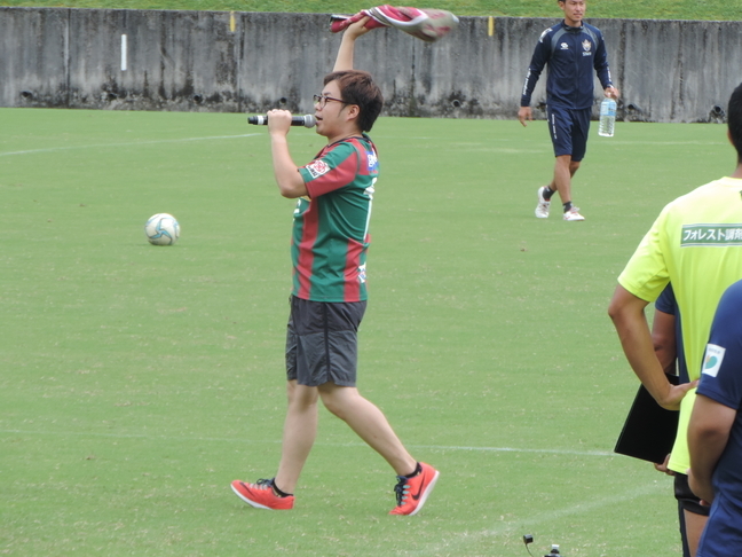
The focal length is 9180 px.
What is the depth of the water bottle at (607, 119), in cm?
6580.0
